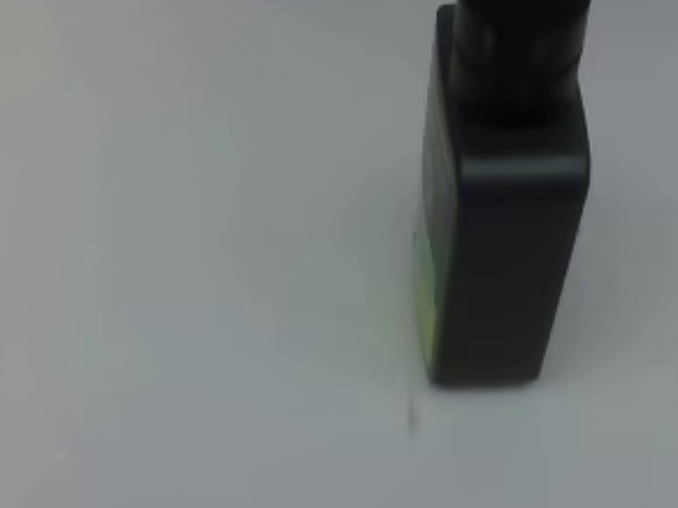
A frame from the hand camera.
(1) Any idea how far the point at <349, 124> is from the point at <344, 383>, in cm? Just the number.
Solution: 10.6
(2) Tell me the distance from the viewpoint to the point at <349, 124>. (Unit: cm) Just the number.
Solution: 48.8
(3) what is distance of the point at <244, 353> to the camera
(Unit: cm) Just the number.
Solution: 42.9
(4) i need the depth for the point at <593, 131>
(Unit: cm) Just the number.
Solution: 49.0
(5) How far is the point at <3, 318> from me, looking through this camera, in cm? Just the number.
Solution: 43.3
(6) please estimate depth for the point at <405, 293>
(Unit: cm) Just the number.
Solution: 44.5
(7) Report the point-to-point distance between the point at <3, 318> and the point at <593, 131>. (Unit: cm) Just the number.
Solution: 20.9
